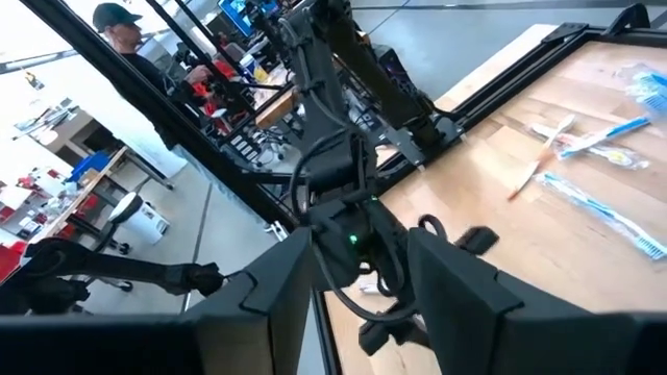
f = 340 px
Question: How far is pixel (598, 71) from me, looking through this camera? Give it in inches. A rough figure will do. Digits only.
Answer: 24

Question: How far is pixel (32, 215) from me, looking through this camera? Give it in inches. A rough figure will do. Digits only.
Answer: 157

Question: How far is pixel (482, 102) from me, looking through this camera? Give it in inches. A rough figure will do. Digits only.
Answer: 28

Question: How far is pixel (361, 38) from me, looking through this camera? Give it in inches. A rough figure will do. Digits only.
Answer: 21

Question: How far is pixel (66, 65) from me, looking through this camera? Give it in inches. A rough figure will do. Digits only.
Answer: 201

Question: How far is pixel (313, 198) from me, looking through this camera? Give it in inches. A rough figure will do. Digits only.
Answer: 15

